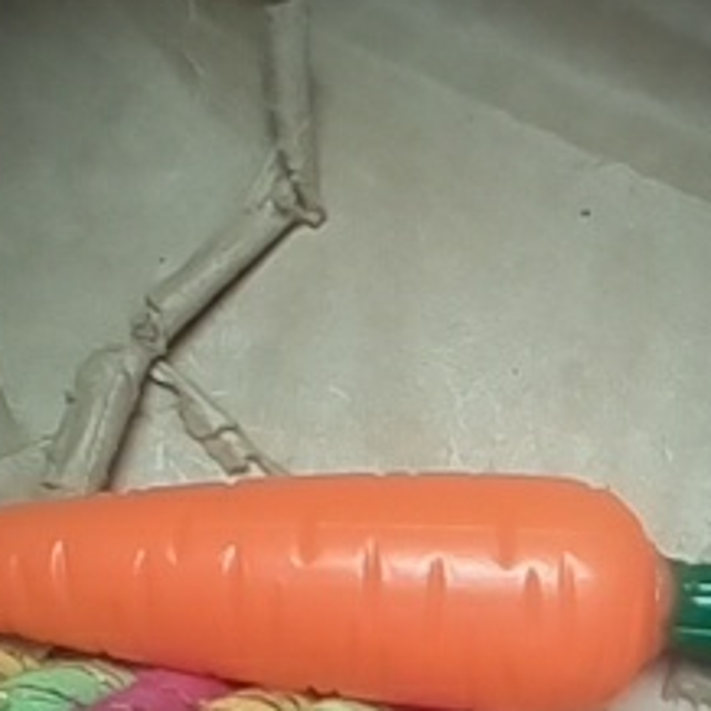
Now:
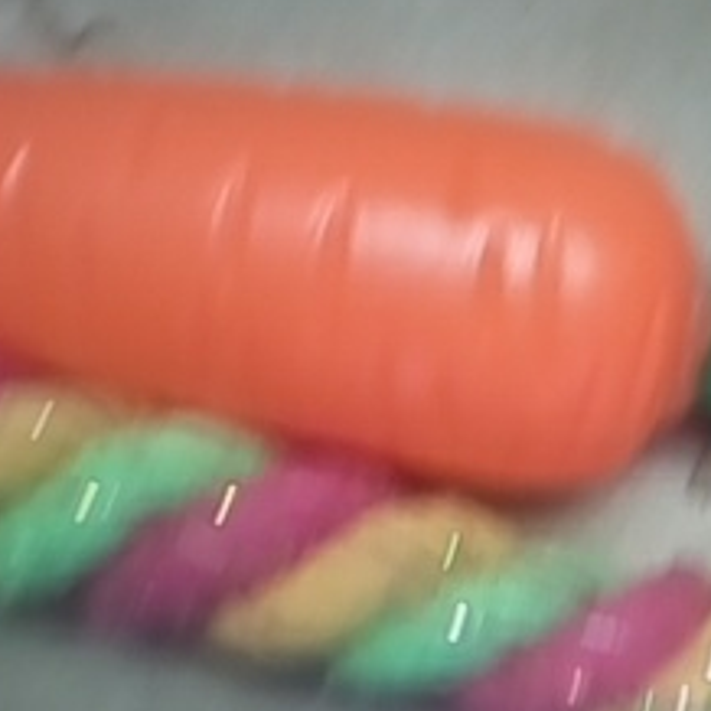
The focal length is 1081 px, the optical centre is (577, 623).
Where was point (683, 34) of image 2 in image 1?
[620, 383]
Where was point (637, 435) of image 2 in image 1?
[630, 673]
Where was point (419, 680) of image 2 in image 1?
out of view
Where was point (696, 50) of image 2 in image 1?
[631, 393]
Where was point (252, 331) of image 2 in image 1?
[379, 643]
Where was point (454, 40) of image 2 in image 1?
[467, 407]
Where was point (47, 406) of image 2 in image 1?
[242, 703]
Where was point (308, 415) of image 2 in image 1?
[415, 690]
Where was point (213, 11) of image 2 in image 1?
[300, 405]
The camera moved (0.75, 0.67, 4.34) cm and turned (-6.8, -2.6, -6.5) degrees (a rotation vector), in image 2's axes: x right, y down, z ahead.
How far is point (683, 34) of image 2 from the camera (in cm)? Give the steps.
Match in image 1: (620, 383)
Lens distortion: too large to triangulate
Estimated depth ≈ 10.1 cm
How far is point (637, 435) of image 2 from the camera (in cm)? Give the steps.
Match in image 1: (630, 673)
Lens distortion: small
Without the rotation = (630, 673) rotated by (6.8, 2.6, 6.5) degrees = (681, 553)
Disparity in y = 553 - 435 = 118 px
Pixels from centre = 553 - 623 = -70 px
Depth = (focal length · move down - pixels from centre · move ahead) / disparity = (1081 · 0.67 - (-70) · 4.34) / 118 = (724.27 - (-303.8)) / 118 = 1028.07 / 118 = 8.7 cm
